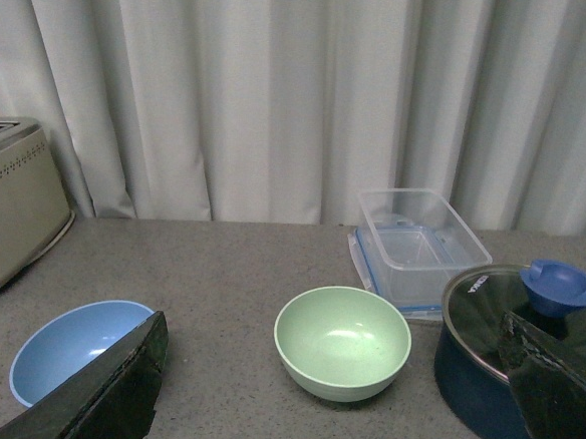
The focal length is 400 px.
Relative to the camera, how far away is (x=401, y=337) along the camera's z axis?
394 mm

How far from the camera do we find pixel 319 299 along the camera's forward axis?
17.40 inches

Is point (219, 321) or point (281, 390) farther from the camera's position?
point (219, 321)

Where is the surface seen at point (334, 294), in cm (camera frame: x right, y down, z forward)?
(4.6, 8.4, 44.5)

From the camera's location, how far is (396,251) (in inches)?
24.03

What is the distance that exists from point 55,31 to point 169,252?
13.16 inches

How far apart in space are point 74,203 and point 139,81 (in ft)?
0.885

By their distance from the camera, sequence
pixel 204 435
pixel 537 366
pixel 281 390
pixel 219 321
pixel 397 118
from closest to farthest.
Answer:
pixel 537 366 < pixel 204 435 < pixel 281 390 < pixel 219 321 < pixel 397 118

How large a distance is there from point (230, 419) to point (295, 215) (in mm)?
374

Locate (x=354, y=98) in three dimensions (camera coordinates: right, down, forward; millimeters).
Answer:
(90, -177, 590)

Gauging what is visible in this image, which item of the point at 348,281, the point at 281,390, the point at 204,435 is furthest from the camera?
the point at 348,281

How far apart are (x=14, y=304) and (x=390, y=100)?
0.585m

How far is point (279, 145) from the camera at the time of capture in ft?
2.019

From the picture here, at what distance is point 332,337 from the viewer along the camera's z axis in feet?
1.452

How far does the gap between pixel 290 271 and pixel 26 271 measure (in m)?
0.387

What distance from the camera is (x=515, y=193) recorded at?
0.652 metres

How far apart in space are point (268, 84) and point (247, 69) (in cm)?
3.5

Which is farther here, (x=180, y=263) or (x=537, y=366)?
(x=180, y=263)

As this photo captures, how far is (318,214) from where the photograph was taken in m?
0.682

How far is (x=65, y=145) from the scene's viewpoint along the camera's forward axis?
634 millimetres

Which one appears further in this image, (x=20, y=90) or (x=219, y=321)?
(x=20, y=90)

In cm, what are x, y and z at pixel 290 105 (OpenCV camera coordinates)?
(-0.4, -16.6, 58.7)

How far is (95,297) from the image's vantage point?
20.72 inches
